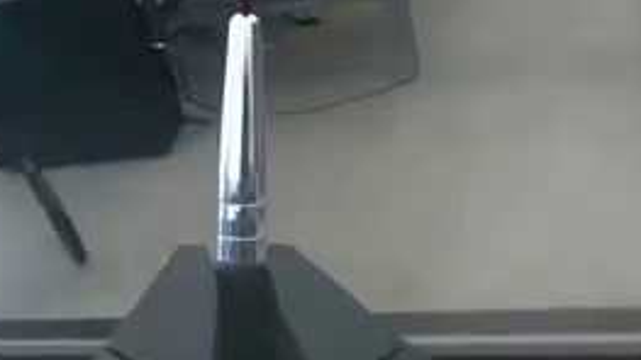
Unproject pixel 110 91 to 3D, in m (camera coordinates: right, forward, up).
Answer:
(-0.614, 2.248, 0.260)

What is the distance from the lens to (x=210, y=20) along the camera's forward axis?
2667 millimetres

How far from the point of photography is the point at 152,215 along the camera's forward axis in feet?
6.779

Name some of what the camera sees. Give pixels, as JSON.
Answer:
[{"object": "silver ferrule", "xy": [237, 222]}, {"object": "brush", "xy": [237, 122]}]

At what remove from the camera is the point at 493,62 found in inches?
103.86

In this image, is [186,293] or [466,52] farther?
[466,52]

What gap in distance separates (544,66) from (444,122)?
44.6cm

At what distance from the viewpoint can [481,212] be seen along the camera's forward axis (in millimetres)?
1931

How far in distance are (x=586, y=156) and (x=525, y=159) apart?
0.448 feet

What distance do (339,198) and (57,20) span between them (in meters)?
0.936

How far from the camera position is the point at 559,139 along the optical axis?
218.1cm

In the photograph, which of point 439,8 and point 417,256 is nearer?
point 417,256

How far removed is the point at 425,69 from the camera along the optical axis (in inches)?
104.74

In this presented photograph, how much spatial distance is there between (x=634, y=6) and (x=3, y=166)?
216.7cm

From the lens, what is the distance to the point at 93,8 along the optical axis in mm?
2142

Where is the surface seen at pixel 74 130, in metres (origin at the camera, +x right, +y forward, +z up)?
(-0.740, 2.295, 0.149)

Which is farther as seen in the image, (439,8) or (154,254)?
(439,8)

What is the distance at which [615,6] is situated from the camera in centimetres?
292.9
